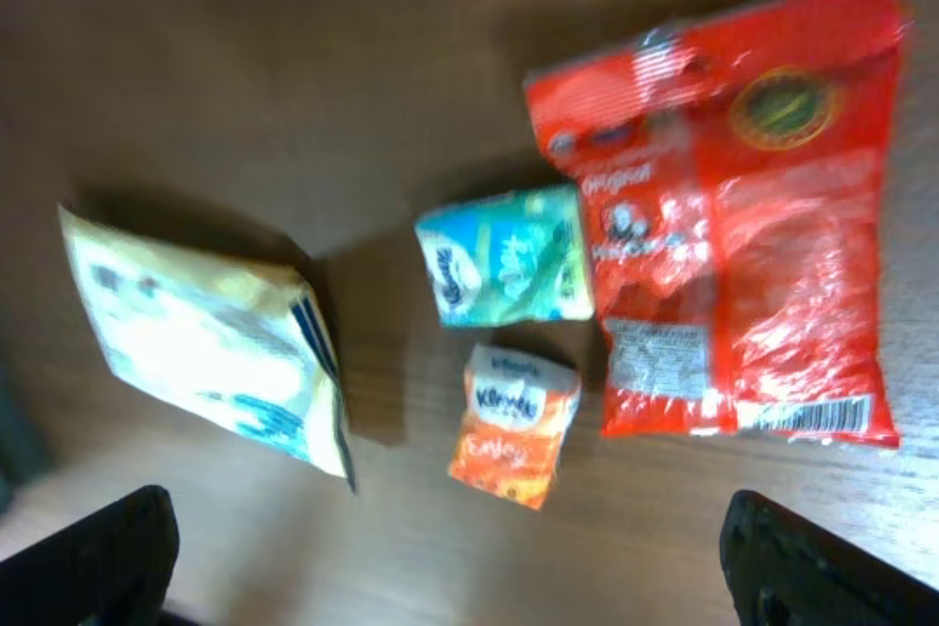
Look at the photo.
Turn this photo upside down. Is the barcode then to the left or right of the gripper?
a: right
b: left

b: left

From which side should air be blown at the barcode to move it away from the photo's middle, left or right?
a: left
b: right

a: left

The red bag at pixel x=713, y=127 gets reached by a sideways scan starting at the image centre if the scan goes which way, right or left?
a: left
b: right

b: right

